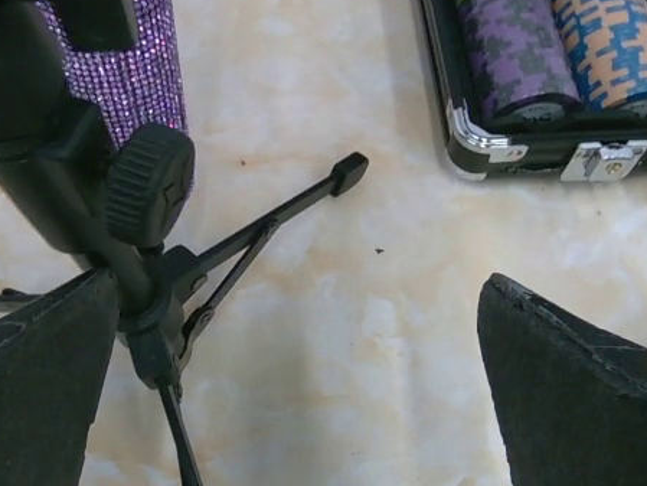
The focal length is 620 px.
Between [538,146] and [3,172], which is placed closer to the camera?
[3,172]

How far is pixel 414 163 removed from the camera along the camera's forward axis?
284 mm

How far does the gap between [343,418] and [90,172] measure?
0.161 metres

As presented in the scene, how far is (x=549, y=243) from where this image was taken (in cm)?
26.8

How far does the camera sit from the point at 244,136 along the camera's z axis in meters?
0.289

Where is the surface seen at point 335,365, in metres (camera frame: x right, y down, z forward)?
(0.004, 0.047, 0.243)

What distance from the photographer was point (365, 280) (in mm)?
259

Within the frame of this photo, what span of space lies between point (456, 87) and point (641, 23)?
81mm

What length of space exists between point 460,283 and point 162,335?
0.130m

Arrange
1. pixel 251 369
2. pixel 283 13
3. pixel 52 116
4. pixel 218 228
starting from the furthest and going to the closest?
1. pixel 283 13
2. pixel 218 228
3. pixel 251 369
4. pixel 52 116

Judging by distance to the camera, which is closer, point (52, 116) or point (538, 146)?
point (52, 116)

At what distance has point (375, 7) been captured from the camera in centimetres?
32.6

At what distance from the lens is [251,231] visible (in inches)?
9.95

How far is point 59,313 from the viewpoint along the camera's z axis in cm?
11.5

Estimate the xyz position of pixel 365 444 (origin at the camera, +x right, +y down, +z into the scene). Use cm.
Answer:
(1.5, 7.3, 23.1)

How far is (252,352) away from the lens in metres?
0.245

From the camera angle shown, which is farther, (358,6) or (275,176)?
(358,6)

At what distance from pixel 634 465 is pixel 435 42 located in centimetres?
23.0

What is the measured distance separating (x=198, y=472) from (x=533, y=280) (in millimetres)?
151

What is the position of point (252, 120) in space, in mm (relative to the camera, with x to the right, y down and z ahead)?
(-34, -58, 293)

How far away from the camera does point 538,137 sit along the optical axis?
0.806 ft

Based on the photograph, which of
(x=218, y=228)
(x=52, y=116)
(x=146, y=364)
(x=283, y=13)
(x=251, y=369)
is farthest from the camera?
(x=283, y=13)

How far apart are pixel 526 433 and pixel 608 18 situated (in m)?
0.210
